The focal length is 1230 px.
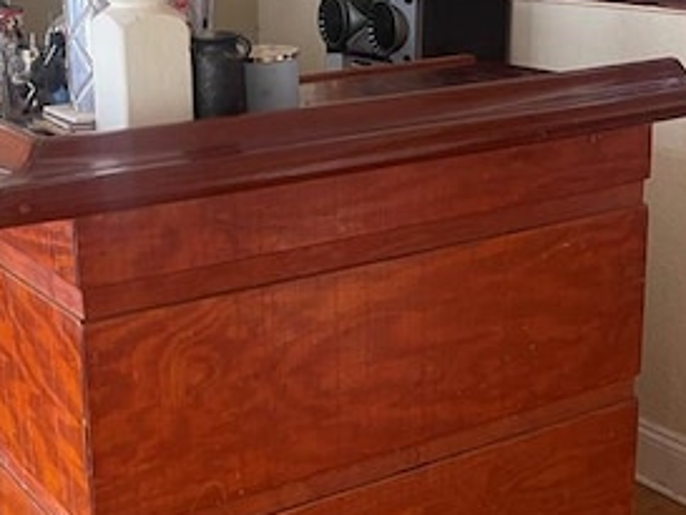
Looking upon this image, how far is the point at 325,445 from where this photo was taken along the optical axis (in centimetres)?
148

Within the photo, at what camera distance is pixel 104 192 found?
1186mm

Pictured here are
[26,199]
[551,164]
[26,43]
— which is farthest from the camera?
[26,43]

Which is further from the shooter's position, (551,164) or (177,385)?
(551,164)

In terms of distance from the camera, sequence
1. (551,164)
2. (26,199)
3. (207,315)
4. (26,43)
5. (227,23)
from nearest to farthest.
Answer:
(26,199)
(207,315)
(551,164)
(26,43)
(227,23)

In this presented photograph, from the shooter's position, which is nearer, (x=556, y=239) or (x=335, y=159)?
(x=335, y=159)

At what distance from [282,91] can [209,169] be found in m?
0.24

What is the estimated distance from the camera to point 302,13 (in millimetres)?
3420

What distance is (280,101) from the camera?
1.45 metres

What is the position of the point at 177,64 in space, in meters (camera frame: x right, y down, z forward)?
(-0.18, -0.21, 1.34)

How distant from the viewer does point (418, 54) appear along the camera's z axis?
8.62 ft

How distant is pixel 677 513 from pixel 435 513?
105 centimetres

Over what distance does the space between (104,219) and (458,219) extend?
49 centimetres

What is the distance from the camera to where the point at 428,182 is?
148 cm

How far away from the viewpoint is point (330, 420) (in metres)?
1.48

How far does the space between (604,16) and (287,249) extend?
4.53 feet

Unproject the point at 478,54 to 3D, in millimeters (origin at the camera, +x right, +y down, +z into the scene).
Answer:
(298, -449, 2719)

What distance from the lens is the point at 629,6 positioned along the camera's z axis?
2.48 meters

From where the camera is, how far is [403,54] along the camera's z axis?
2.69 metres

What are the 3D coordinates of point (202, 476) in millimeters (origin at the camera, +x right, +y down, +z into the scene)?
(-160, 248, 1388)

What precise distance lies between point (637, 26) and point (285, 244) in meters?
1.33

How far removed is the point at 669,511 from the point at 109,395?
1.55 m
